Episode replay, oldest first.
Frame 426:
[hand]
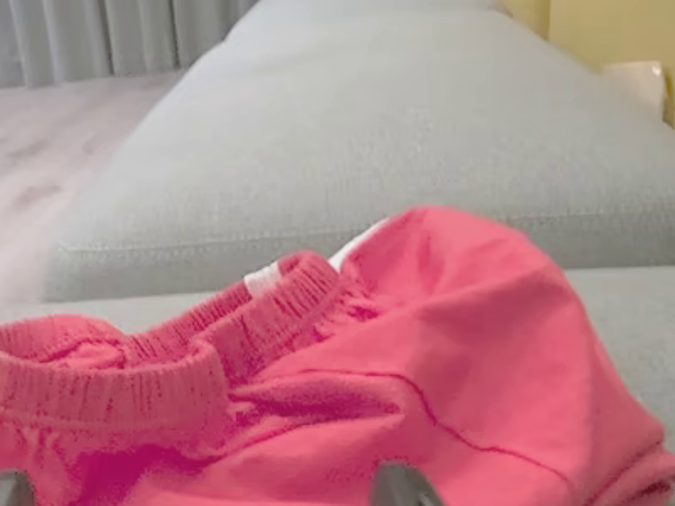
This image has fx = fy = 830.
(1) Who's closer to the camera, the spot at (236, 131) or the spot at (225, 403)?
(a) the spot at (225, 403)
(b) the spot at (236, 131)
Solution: a
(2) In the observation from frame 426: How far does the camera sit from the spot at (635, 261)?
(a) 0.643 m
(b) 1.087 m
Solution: a
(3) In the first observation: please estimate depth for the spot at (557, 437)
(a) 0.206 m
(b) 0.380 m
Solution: a
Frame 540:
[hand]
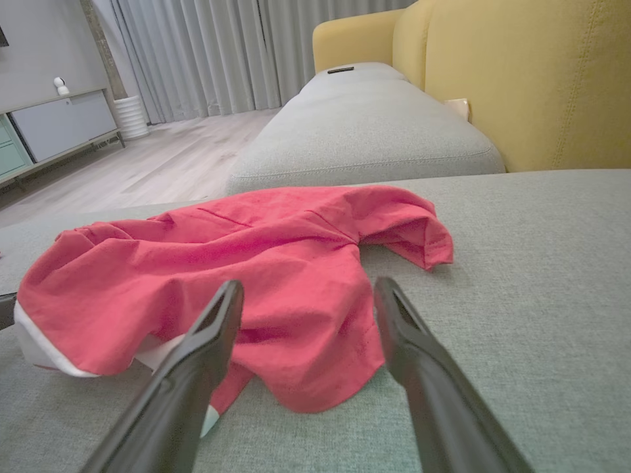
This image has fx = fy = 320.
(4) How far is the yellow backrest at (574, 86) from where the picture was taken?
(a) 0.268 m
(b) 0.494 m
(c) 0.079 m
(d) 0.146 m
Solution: b
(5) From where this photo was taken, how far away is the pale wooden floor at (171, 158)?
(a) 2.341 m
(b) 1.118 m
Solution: a
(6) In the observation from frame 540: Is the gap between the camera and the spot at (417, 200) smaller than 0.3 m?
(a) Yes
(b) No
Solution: a
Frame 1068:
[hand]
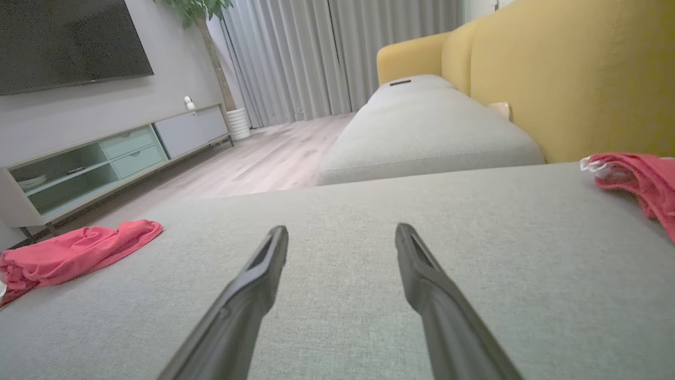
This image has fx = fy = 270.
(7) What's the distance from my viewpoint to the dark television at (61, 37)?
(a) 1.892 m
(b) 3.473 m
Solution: a
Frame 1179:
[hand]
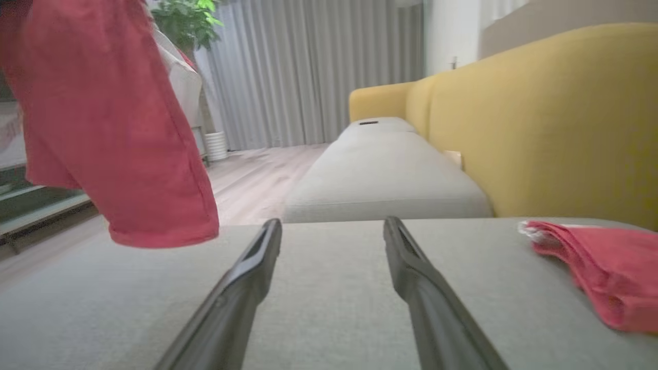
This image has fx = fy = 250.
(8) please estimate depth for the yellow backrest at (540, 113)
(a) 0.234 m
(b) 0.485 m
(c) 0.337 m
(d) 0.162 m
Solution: b
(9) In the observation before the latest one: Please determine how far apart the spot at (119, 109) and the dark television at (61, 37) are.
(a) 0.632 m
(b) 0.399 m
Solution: a
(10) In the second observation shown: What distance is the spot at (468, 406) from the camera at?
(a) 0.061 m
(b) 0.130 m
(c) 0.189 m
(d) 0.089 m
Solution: a
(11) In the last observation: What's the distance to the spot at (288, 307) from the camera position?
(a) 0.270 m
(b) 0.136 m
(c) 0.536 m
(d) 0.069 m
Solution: a
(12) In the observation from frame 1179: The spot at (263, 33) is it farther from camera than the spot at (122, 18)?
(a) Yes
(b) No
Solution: a
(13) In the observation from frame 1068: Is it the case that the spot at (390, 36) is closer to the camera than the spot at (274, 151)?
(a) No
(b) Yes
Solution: a
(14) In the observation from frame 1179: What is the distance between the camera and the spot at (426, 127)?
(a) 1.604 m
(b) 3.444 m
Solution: a
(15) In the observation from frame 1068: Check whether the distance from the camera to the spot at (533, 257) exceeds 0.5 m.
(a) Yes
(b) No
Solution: b
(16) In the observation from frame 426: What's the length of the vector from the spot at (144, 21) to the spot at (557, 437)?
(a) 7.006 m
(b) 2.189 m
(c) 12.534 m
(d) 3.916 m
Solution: d
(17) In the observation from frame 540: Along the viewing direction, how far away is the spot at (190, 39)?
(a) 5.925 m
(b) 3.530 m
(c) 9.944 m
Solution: b
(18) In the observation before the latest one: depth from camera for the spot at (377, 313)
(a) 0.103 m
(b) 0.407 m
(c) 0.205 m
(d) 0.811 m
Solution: c
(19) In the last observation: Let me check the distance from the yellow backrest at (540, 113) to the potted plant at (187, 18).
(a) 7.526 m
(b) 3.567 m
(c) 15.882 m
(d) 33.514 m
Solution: b
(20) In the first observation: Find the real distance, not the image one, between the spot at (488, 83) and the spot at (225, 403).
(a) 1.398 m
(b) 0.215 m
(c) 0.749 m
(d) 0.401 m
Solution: c
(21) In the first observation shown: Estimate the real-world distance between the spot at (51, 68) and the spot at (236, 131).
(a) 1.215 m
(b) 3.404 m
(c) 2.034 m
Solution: b
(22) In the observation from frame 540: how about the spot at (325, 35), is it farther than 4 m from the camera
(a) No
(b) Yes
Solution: a
